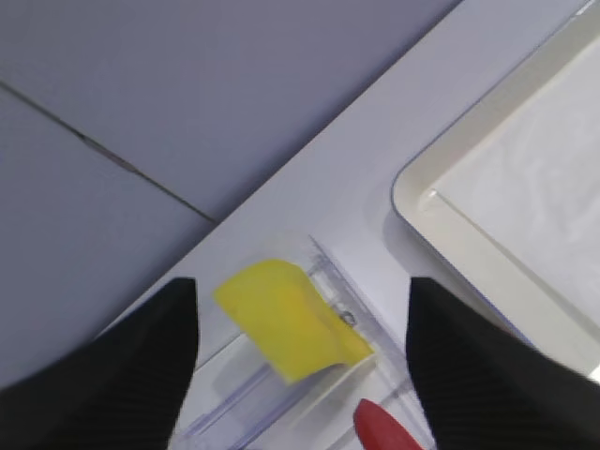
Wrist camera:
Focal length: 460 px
**Lining up with the brighter yellow slice — what's the left/right and up/down move for the gripper?**
6 mm to the left, 85 mm down.

**How far is it, along the gripper's heading, from the fingertips to the brighter yellow slice?**
115 mm.

